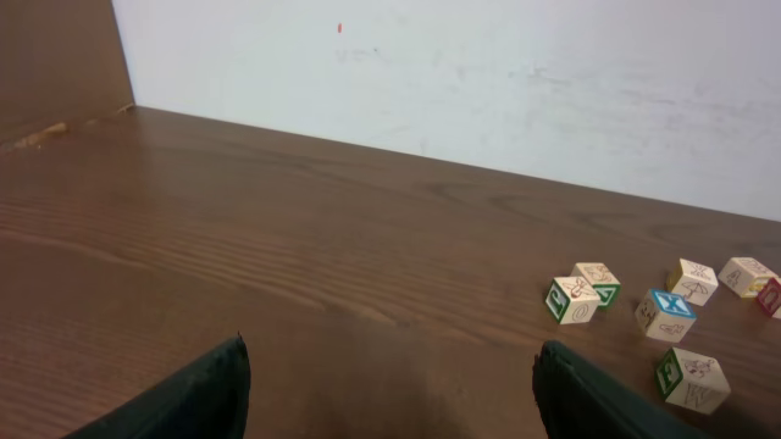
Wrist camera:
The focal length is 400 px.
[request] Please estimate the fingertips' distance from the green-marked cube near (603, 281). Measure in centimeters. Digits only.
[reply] 32.0
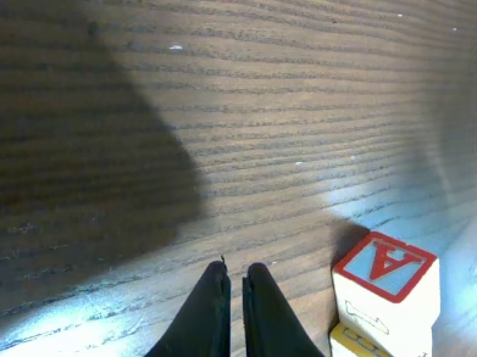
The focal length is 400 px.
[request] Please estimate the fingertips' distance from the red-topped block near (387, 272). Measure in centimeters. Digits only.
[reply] 7.9
